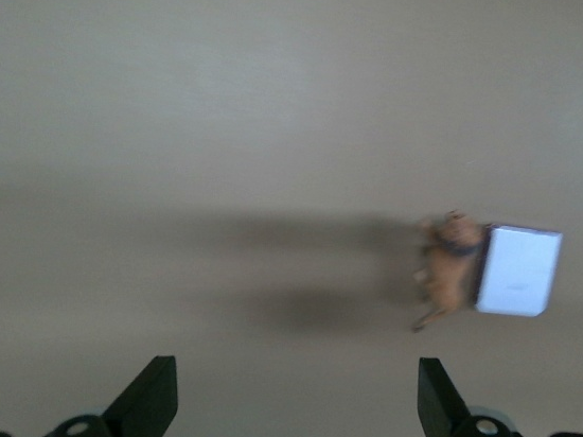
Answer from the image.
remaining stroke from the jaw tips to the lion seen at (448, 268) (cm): 20.1
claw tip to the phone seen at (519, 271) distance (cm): 32.1
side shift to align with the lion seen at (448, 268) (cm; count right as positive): 12.1
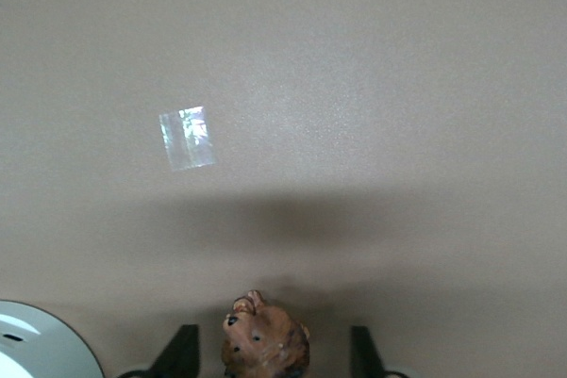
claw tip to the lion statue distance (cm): 3.5
